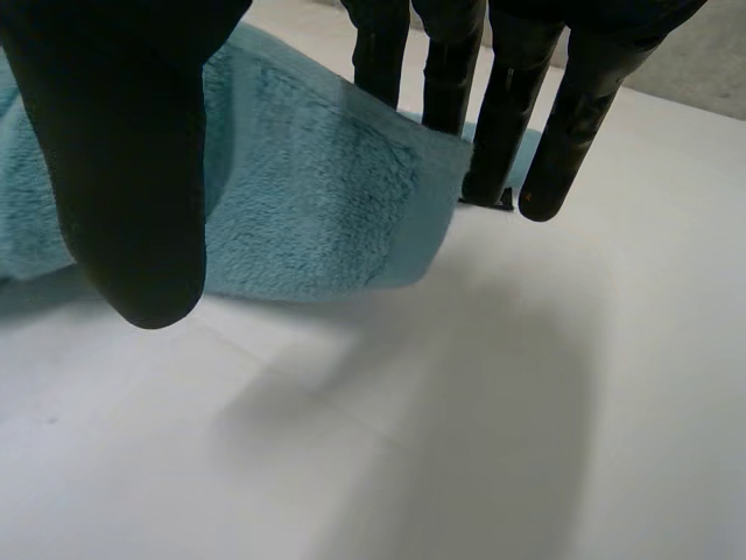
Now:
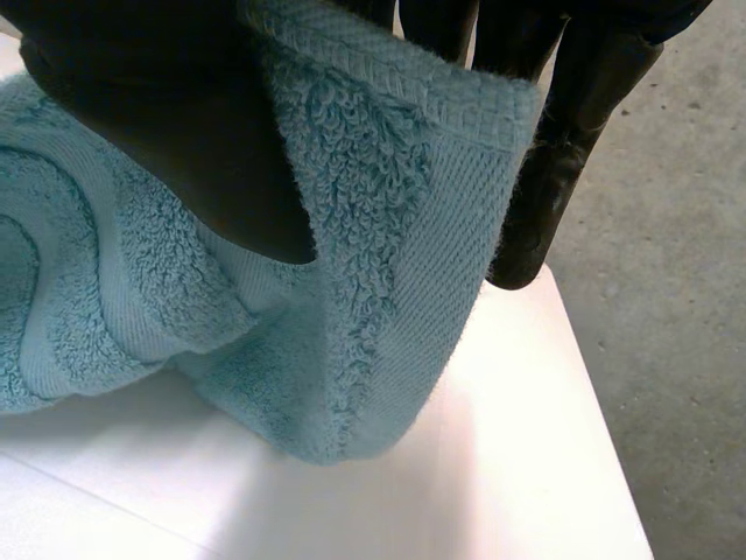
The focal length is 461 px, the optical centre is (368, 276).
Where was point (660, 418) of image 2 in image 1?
out of view
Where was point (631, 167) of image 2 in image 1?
out of view
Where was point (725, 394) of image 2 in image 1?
out of view
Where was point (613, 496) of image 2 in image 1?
out of view
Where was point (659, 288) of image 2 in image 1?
out of view
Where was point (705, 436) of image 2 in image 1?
out of view
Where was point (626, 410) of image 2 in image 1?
out of view
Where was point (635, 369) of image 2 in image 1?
out of view
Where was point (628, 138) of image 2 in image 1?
out of view
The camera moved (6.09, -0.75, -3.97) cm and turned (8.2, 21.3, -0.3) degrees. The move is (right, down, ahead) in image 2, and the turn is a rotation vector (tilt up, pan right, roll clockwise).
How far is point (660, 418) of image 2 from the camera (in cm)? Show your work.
Match in image 1: out of view, so can't triangulate
Depth ≈ 72.3 cm
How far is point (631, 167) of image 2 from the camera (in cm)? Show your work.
Match in image 1: out of view, so can't triangulate
Depth ≈ 58.3 cm
